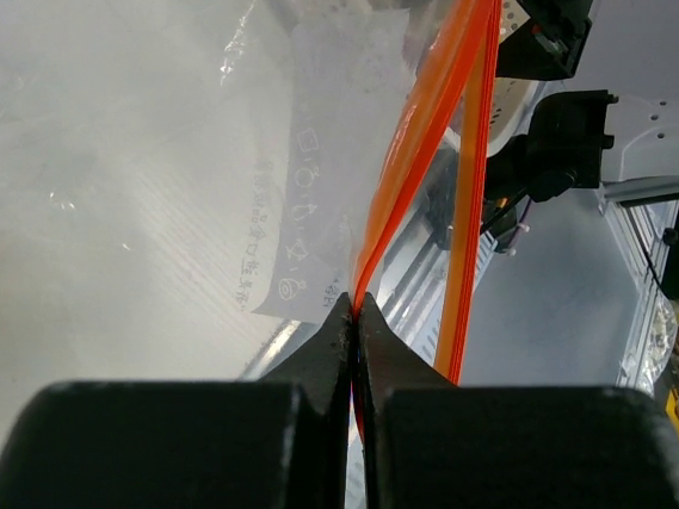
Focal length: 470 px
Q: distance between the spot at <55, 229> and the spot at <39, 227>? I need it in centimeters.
Approximately 0.7 centimetres.
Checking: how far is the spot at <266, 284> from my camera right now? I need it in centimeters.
Approximately 35.0 centimetres.
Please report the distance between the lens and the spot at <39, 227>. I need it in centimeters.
Approximately 26.1 centimetres.
